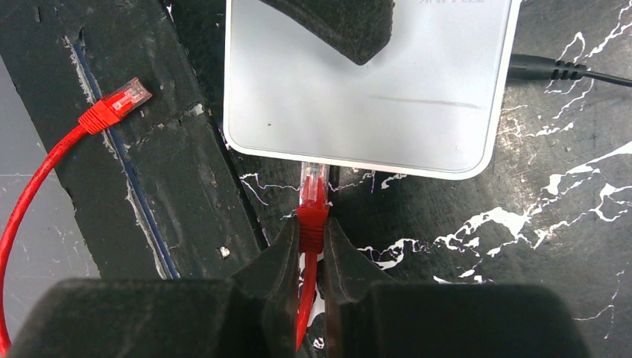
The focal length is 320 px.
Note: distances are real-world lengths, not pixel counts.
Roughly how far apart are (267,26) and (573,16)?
10.9 centimetres

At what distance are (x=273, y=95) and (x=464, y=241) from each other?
3.90 inches

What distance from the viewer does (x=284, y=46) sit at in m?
0.12

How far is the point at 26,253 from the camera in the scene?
22.8 cm

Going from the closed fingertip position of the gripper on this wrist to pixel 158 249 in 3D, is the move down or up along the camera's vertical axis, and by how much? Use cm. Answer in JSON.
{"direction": "down", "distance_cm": 2.2}

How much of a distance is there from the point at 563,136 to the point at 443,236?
2.30 inches

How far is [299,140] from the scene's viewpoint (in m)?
0.13

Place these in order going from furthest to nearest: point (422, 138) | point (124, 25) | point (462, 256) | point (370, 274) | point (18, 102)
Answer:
point (18, 102) → point (124, 25) → point (462, 256) → point (422, 138) → point (370, 274)

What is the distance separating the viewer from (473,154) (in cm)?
10.9

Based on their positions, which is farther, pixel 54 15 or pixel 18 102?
pixel 18 102

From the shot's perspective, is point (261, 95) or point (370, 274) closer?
point (370, 274)

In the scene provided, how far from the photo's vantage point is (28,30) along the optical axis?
7.49 inches

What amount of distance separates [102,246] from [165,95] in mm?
107

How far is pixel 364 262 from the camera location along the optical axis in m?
0.09

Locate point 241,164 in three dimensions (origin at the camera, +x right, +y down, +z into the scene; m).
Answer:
(-0.038, -0.009, 0.162)

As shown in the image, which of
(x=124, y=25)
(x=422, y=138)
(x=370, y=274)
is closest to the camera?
(x=370, y=274)

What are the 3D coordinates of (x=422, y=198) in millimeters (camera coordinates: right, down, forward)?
(45, 7, 138)

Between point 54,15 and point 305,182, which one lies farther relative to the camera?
point 54,15

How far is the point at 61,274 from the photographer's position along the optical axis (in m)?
0.22

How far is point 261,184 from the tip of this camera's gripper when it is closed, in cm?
2.8

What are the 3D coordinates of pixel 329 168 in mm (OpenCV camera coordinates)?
(6, -6, 148)

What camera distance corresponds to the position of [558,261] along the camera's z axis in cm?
12.6

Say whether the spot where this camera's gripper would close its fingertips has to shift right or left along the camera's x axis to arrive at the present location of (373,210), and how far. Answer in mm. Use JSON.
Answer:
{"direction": "right", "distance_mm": 34}

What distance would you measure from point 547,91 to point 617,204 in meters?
0.05

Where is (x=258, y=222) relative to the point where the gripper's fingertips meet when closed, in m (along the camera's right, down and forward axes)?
(-0.022, 0.003, 0.018)

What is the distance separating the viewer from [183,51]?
0.535 feet

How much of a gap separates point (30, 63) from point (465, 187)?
25.4 cm
